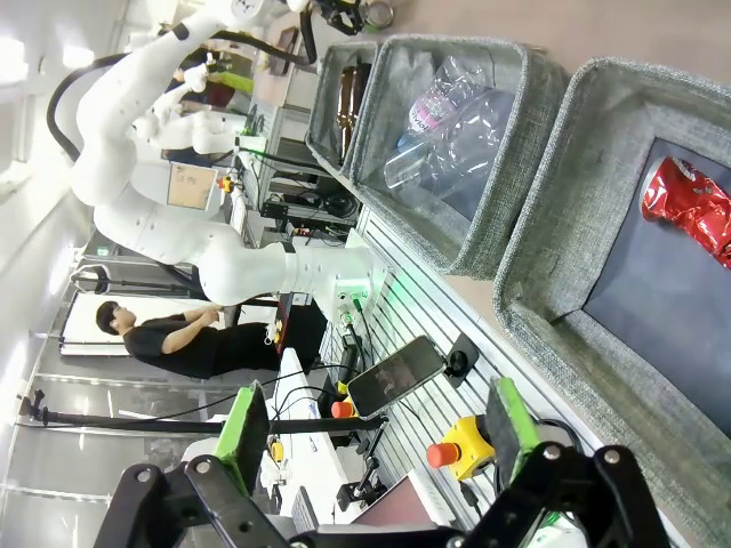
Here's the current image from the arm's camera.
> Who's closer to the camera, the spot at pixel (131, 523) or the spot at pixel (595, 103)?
The spot at pixel (131, 523)
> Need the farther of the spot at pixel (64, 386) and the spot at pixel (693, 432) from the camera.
The spot at pixel (64, 386)
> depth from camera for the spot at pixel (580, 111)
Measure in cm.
26.1 cm
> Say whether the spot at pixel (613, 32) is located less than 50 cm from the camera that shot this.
Yep
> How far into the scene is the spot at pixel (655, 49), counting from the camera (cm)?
25.5 cm
